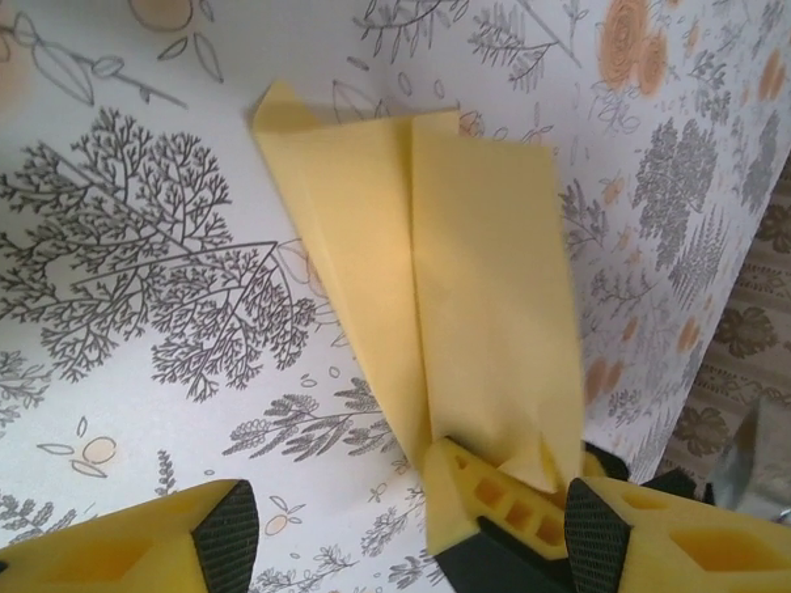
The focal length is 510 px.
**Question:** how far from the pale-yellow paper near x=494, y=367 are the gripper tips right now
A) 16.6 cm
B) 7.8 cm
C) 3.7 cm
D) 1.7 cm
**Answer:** B) 7.8 cm

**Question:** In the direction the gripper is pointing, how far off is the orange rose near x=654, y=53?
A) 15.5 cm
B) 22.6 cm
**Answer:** B) 22.6 cm

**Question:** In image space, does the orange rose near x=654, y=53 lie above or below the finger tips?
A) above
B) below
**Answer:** A) above

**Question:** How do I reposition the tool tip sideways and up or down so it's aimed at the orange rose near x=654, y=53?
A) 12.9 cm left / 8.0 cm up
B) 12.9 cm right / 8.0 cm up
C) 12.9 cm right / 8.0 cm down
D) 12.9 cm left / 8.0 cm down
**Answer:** B) 12.9 cm right / 8.0 cm up

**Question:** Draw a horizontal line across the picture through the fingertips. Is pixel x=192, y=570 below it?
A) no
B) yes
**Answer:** B) yes

